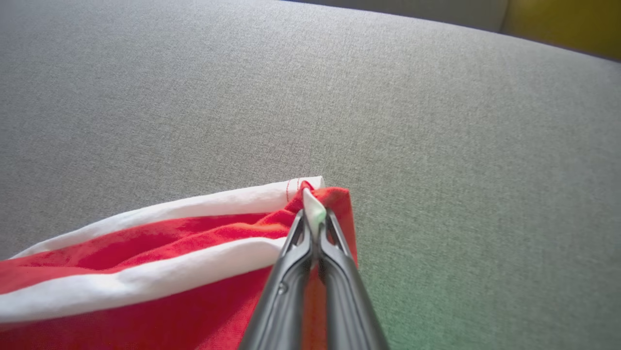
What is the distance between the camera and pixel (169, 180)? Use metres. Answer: 0.155 m
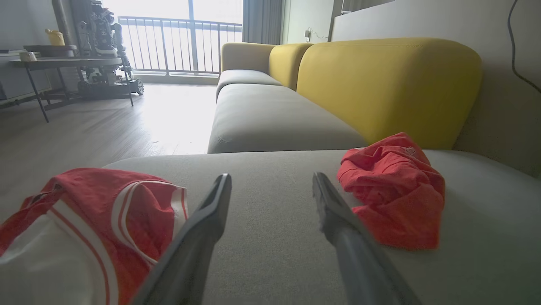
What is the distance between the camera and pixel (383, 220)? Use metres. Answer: 0.259 m
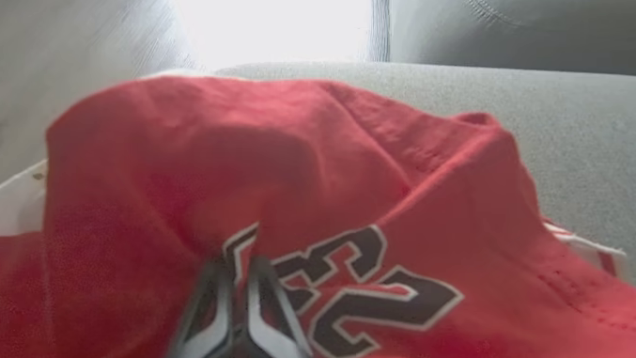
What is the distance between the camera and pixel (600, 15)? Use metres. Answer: 0.482 m
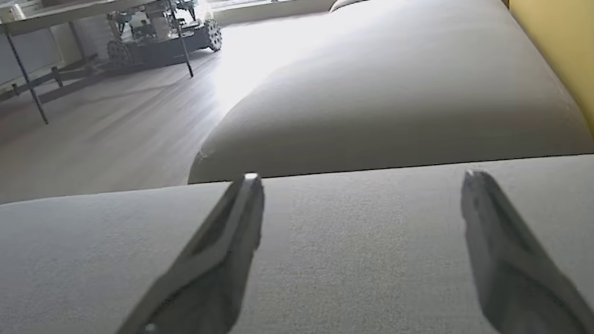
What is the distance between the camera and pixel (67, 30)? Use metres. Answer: 2.794 m
